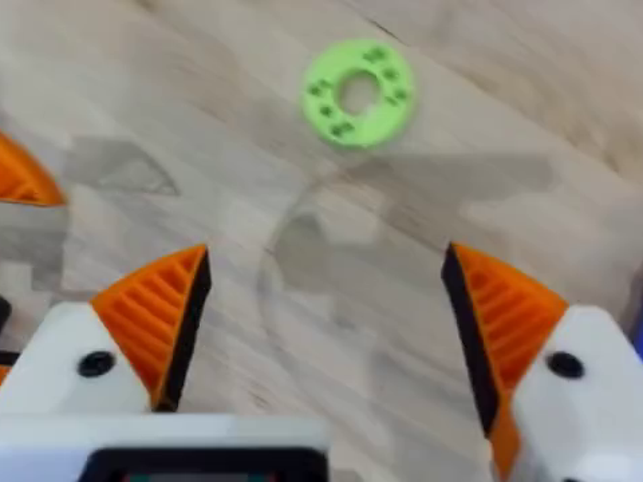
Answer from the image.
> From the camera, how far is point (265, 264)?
0.437 meters.
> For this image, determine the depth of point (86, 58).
0.421 meters.
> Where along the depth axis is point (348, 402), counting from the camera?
0.451 meters.
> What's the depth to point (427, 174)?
0.419 meters.
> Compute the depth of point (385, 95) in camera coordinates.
0.391 meters.
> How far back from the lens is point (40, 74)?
0.425 meters.
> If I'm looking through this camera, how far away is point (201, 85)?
0.419 meters.
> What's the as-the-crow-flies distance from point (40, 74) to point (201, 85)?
0.144 meters.
